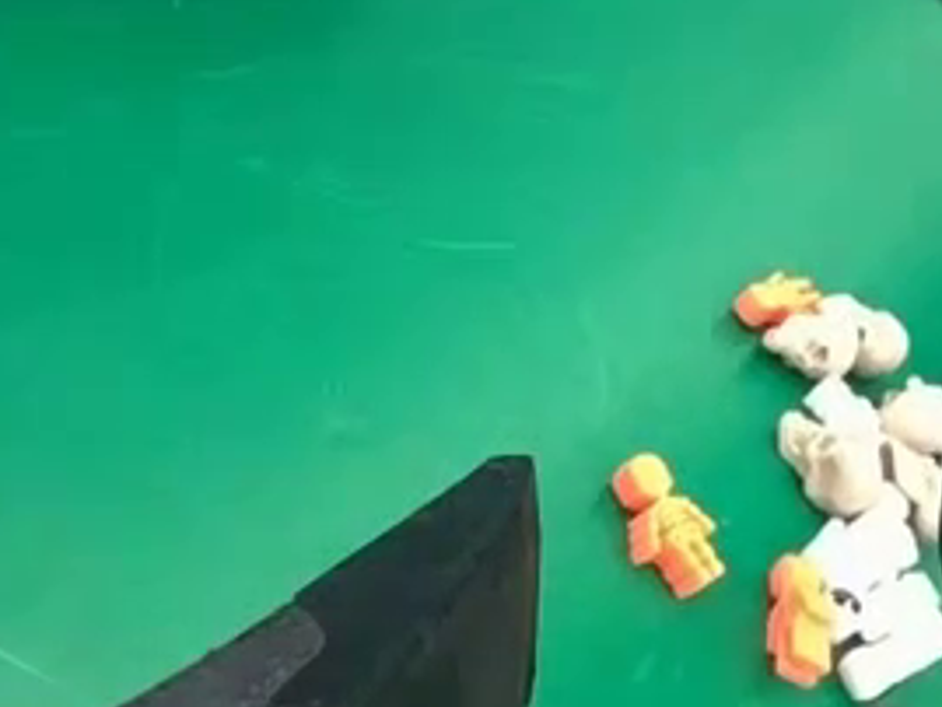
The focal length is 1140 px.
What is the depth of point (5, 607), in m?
0.17
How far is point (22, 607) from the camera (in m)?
0.17
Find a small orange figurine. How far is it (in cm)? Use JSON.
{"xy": [803, 617], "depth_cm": 26.8}
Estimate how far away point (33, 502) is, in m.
0.18
